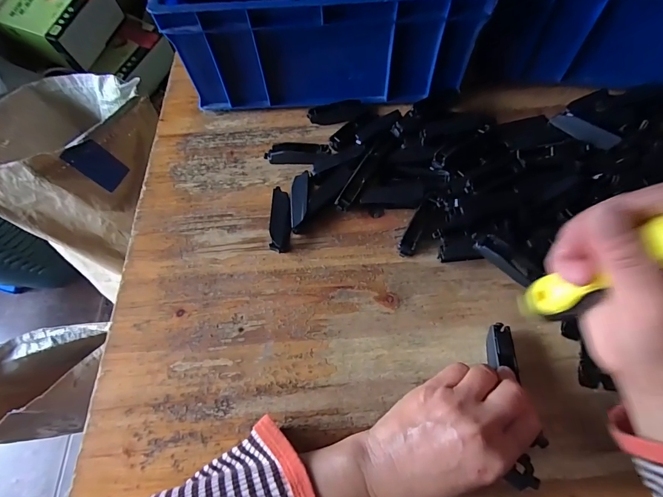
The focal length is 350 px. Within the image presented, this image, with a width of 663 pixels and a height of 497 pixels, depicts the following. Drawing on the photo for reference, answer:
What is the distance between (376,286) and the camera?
332mm

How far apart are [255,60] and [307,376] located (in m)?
0.337

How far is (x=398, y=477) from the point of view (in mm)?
216

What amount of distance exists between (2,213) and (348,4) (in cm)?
62.6

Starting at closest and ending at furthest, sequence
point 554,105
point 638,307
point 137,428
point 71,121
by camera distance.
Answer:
point 638,307
point 137,428
point 554,105
point 71,121

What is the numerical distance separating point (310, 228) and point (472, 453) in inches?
9.35

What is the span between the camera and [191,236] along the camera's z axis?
37.0 centimetres

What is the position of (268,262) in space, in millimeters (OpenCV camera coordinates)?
(-63, 14, 350)

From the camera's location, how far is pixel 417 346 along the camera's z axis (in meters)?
0.307

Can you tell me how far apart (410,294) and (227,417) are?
0.619 ft

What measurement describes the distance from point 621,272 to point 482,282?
160mm

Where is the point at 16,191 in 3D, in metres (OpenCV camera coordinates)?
(-0.498, -0.090, 0.554)

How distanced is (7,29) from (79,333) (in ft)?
3.360

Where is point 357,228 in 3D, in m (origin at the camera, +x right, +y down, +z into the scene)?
(0.027, -0.020, 0.363)

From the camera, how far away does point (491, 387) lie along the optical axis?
232mm

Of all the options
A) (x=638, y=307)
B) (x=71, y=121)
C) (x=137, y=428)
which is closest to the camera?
(x=638, y=307)

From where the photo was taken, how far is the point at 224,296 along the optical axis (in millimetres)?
335

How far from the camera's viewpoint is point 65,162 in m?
0.541

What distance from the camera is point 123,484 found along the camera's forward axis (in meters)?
0.264

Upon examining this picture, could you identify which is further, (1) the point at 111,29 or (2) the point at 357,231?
(1) the point at 111,29

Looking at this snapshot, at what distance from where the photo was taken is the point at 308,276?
0.340 m

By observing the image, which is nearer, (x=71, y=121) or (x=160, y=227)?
(x=160, y=227)

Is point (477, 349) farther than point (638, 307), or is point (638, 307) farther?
point (477, 349)
